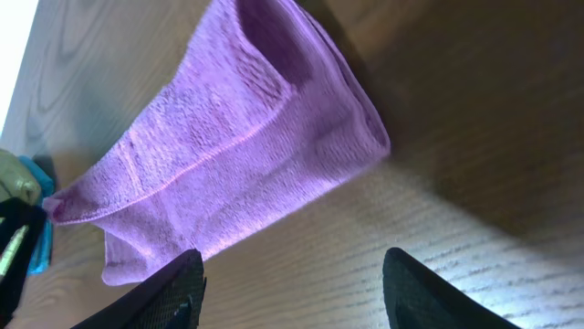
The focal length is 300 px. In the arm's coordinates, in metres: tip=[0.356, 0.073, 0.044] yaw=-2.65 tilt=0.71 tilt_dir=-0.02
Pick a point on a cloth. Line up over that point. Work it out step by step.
Cloth: pixel (258, 131)
Going straight down, the gripper lands at: (361, 228)
Error right in the picture ≈ -0.054 m
Error up in the picture ≈ 0.045 m
Picture right, in the arm's axes = (cos(yaw), sin(yaw)) = (cos(-2.65), sin(-2.65)) = (-0.882, -0.472)
Picture up, in the arm's axes = (-sin(yaw), cos(yaw)) = (0.472, -0.882)
Move = error right × picture right + error up × picture up = -0.054 × (-0.882, -0.472) + 0.045 × (0.472, -0.882) = (0.069, -0.014) m
Target = tip + move = (0.356, 0.073) + (0.069, -0.014) = (0.425, 0.059) m
Length of the move = √(0.069² + (-0.014)²) = 0.070 m
Lined up before the move (within 0.02 m)? 0.070 ≥ 0.02, so no
